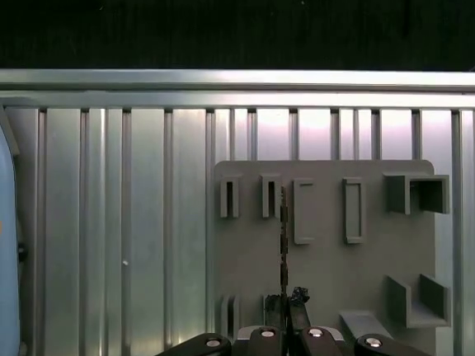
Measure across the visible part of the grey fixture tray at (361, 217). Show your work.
Actual span ≈ 20.6 cm
Edge pixels: (214, 256), (434, 256)
Span in the image = 434 - 214 = 220 px
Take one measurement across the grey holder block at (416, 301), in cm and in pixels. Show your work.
Actual span ≈ 5.2 cm
Edge pixels: (387, 301), (449, 301)
Span in the image = 449 - 387 = 62 px
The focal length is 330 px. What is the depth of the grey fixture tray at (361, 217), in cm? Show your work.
Distance = focal length * actual span / span in the image = 330 * 20.6 / 220 = 30.9 cm
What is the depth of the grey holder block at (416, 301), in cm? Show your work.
Distance = focal length * actual span / span in the image = 330 * 5.2 / 62 = 27.7 cm
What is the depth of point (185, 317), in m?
0.306
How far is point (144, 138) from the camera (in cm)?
30.7
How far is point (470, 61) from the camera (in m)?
1.164
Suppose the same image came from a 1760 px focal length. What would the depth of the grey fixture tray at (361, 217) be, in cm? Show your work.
Distance = focal length * actual span / span in the image = 1760 * 20.6 / 220 = 164.8 cm
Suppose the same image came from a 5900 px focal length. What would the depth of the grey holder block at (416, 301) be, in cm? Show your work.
Distance = focal length * actual span / span in the image = 5900 * 5.2 / 62 = 494.8 cm
